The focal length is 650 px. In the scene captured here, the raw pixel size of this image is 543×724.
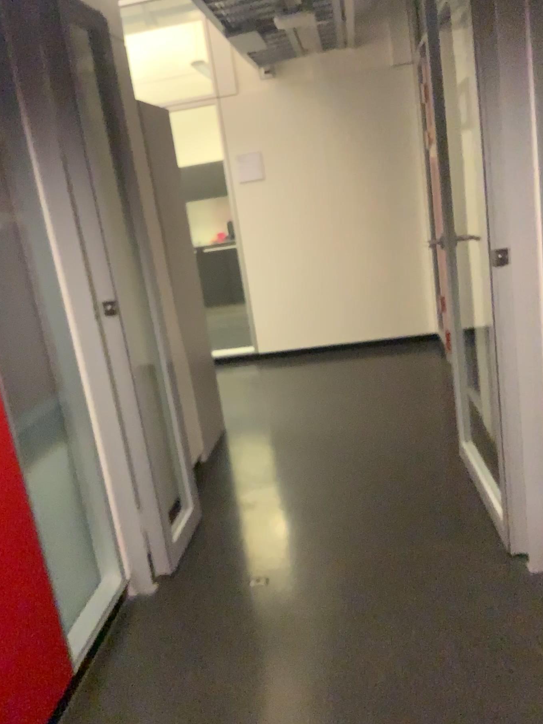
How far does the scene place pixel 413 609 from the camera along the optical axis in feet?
6.89

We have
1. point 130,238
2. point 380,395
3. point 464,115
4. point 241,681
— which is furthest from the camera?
point 380,395

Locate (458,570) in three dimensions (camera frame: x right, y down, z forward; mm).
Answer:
(650, 723, 2267)

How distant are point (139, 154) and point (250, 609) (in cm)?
194

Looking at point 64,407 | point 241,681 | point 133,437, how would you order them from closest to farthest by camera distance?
1. point 241,681
2. point 64,407
3. point 133,437

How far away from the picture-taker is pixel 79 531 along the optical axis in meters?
2.26

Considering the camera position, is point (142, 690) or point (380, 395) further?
point (380, 395)

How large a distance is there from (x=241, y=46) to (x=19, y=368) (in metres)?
2.66

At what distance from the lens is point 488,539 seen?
7.94 ft

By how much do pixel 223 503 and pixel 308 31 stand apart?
2.66m

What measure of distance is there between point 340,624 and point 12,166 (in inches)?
69.5

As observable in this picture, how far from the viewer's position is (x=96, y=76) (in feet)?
8.37

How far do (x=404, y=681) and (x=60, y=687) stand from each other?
977mm

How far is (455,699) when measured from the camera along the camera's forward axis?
1.73 meters

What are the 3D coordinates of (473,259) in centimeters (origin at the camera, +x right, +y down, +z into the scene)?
(96, -48, 307)

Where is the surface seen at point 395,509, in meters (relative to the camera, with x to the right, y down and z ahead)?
(0.52, 0.62, 2.73)

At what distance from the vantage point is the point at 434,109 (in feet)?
9.25

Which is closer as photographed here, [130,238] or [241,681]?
[241,681]

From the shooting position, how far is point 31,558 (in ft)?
5.80

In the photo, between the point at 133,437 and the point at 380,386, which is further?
the point at 380,386

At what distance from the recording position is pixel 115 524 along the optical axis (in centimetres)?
235

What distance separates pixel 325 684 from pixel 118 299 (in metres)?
1.47

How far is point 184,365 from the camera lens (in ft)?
11.1
